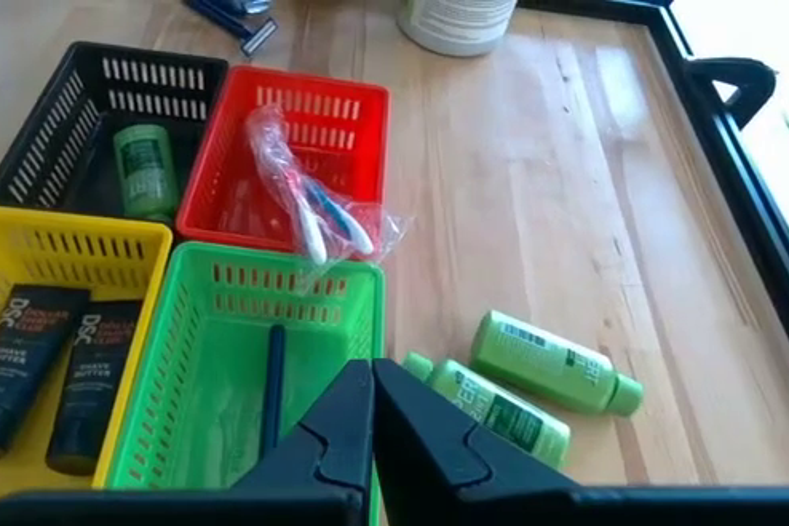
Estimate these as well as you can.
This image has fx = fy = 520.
The green bottle at <521, 357> — how wide is it in reality?
(a) 0.9 cm (b) 1.8 cm (c) 0.5 cm (d) 3.5 cm
d
Can you tell me which is farther away, the green basket at <230, 290> or the black basket at <120, 87>?
(a) the green basket (b) the black basket
b
How far away from the viewer does the red basket at <337, 111> sit?
(a) 38.0 cm (b) 19.7 cm
a
Distance from the slim dark stick at <277, 334> to the green basket at <230, 290>?
(a) 36.2 cm (b) 17.1 cm (c) 8.1 cm (d) 3.8 cm
d
In the real world, how long is the green bottle at <521, 357>?
(a) 3.1 cm (b) 9.9 cm (c) 5.5 cm (d) 17.7 cm
b
What's the z-distance of the green bottle at <521, 357> from the camera?
(a) 60.8 cm (b) 30.1 cm
b
